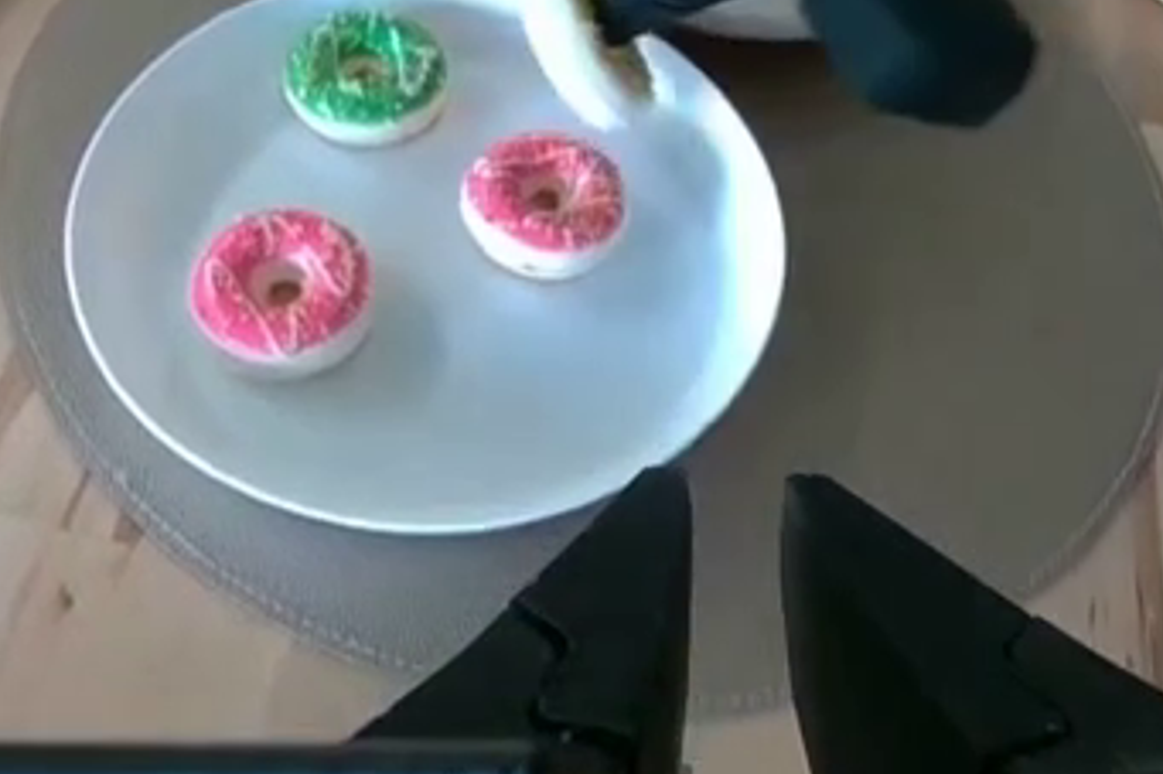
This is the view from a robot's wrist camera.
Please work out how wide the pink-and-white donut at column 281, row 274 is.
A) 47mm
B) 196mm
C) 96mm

A

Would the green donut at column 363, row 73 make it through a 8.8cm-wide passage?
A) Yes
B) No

A

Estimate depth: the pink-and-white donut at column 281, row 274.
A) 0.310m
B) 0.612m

A

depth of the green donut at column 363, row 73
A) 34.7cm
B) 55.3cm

A

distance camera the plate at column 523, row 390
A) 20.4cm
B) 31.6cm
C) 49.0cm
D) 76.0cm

B

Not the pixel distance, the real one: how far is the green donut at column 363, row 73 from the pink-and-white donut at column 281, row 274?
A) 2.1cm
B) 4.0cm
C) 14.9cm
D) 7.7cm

D

